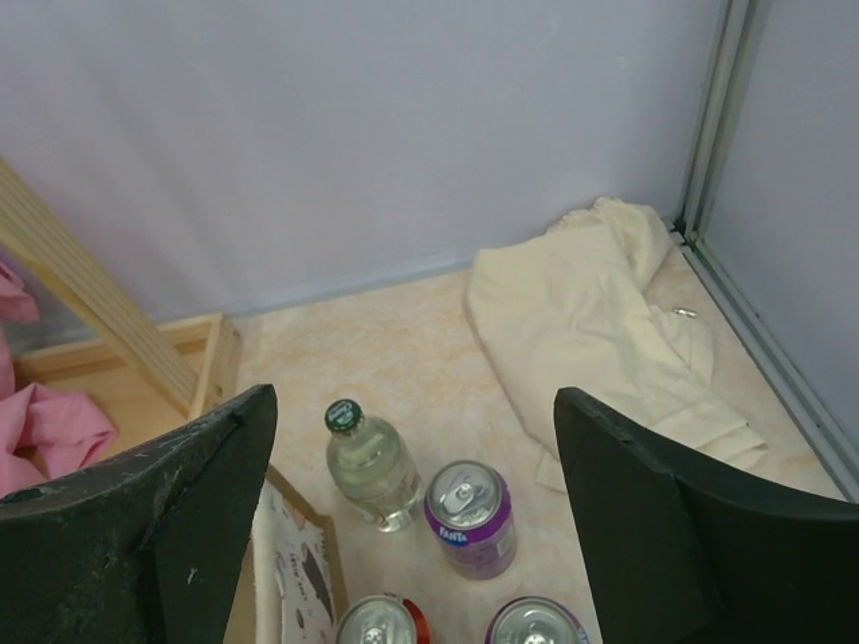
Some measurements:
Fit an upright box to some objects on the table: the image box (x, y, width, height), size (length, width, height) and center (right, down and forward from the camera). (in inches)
- purple soda can: [424, 460, 93, 120], [2.3, 2.3, 4.5], [1.4, 6.5, 16.4] in

